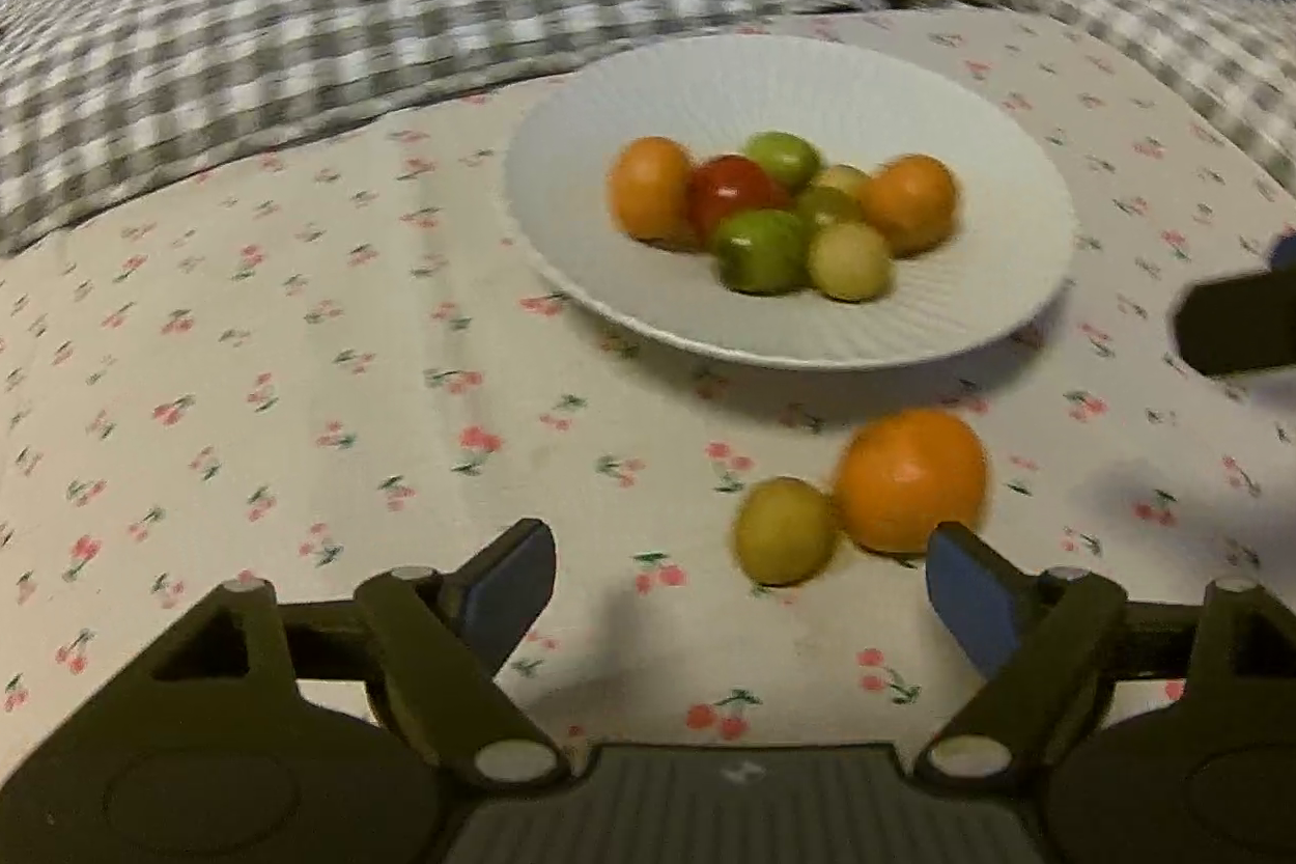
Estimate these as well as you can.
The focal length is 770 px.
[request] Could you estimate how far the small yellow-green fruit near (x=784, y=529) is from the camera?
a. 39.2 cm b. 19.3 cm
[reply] b. 19.3 cm
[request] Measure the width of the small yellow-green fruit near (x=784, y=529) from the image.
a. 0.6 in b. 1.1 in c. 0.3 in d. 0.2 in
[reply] b. 1.1 in
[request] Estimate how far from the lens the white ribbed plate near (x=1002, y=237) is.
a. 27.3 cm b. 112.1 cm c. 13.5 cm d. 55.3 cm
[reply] a. 27.3 cm
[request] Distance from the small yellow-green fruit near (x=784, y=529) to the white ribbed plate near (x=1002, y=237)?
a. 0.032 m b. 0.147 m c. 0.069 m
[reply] b. 0.147 m
